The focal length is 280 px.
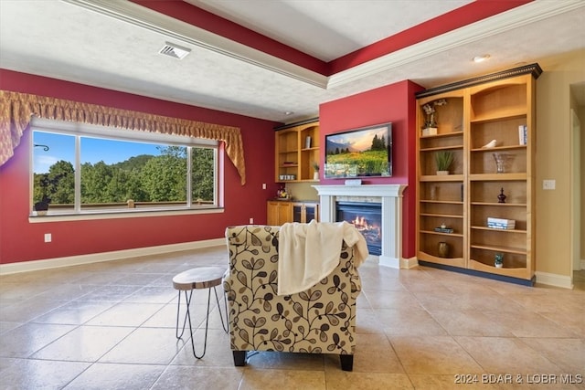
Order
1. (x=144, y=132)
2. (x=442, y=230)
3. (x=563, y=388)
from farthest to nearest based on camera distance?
1. (x=144, y=132)
2. (x=442, y=230)
3. (x=563, y=388)

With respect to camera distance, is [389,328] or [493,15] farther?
[493,15]

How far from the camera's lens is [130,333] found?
7.41ft

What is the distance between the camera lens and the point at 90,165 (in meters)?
4.66

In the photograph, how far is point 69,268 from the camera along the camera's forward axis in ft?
13.4

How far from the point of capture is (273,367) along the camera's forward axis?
72.3 inches

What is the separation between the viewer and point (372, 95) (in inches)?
176

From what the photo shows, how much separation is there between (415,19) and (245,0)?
74.2 inches

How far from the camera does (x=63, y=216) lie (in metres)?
4.25

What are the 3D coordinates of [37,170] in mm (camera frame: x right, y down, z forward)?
(-3766, -364, 4164)

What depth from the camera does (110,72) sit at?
3.94 m

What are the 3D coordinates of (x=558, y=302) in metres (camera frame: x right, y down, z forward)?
(2.69, 1.09, 2.85)

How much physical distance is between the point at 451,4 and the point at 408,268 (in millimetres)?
3269

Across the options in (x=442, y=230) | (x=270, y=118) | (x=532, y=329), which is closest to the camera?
(x=532, y=329)

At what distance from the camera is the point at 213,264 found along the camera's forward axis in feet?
14.2

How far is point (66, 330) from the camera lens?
90.9 inches

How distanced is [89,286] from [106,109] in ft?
9.03

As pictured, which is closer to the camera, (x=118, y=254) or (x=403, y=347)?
(x=403, y=347)

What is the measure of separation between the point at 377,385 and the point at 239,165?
16.4ft

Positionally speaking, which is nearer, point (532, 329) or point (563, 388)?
point (563, 388)

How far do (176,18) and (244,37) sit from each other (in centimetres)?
79

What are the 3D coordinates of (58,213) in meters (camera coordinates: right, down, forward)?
(-3.54, 0.28, 4.29)

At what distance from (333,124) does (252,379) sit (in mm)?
4203
